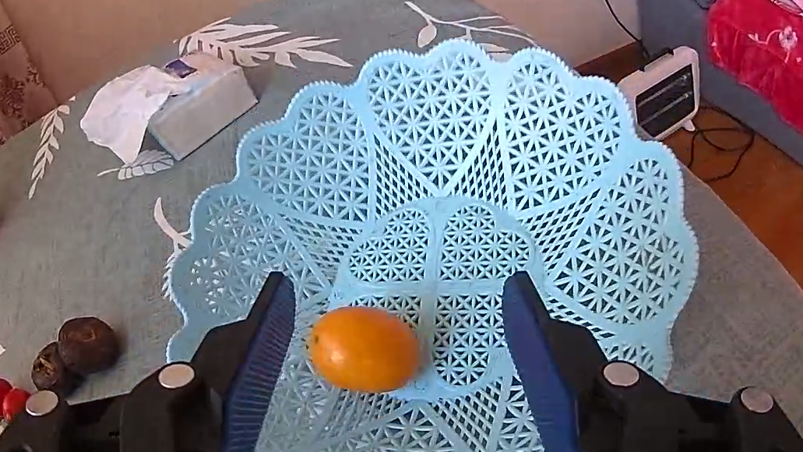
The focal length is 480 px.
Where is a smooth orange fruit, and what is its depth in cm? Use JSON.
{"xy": [358, 347], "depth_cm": 16.7}
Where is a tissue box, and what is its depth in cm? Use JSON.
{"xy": [220, 93], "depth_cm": 38.6}
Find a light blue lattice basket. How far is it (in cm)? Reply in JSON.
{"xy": [406, 188], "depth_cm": 26.0}
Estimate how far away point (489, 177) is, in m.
0.243
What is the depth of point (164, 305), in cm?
26.6
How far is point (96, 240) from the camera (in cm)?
33.5
